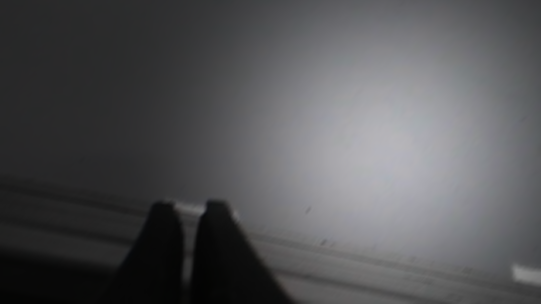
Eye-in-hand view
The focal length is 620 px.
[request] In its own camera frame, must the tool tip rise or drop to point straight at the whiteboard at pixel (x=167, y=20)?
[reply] Up.
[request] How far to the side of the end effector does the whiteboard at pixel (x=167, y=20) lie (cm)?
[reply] Left: 0.6 centimeters.
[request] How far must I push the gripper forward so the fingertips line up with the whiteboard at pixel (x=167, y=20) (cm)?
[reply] About 7.7 centimeters.
